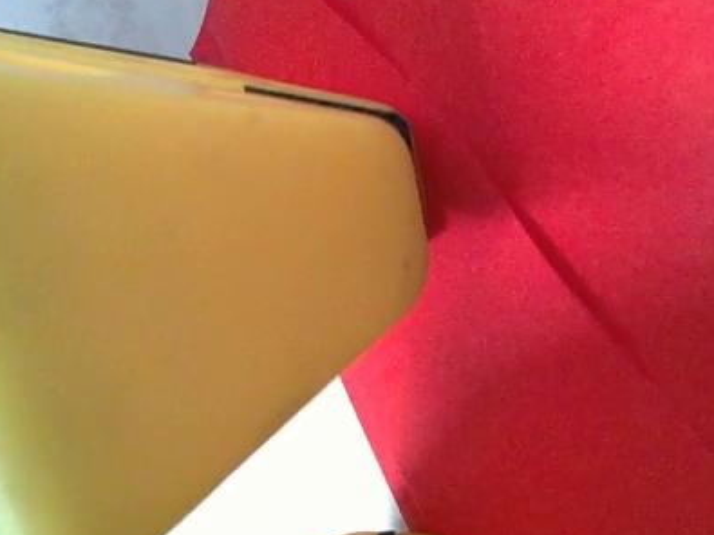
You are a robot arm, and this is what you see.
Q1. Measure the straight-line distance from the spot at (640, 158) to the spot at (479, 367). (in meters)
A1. 0.03 m.

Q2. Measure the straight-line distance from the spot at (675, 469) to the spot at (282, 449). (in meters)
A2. 0.07 m.

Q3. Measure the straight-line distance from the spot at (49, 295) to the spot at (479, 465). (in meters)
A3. 0.05 m.

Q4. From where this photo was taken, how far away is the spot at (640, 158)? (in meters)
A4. 0.06 m.

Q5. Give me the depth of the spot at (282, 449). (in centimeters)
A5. 11 cm.

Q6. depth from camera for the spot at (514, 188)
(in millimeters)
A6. 66 mm.

